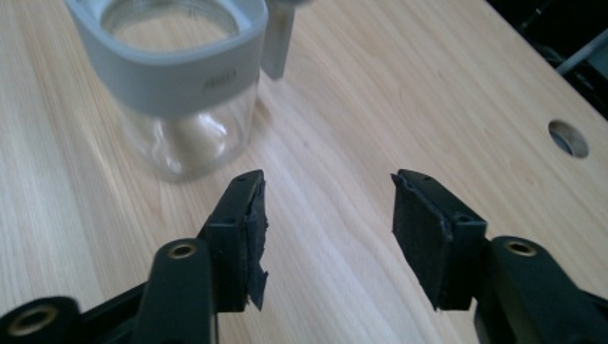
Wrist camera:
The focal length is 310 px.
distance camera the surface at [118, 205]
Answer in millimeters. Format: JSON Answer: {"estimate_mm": 185}
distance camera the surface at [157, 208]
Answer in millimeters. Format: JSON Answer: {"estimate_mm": 190}
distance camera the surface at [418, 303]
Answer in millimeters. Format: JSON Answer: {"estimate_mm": 205}
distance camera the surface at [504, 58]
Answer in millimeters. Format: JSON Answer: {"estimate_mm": 379}
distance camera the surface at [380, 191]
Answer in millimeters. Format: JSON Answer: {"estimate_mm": 239}
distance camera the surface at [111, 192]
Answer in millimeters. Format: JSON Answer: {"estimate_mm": 188}
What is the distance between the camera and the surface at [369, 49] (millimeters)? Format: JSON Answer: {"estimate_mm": 318}
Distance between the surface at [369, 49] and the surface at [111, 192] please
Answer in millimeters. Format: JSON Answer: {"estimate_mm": 264}
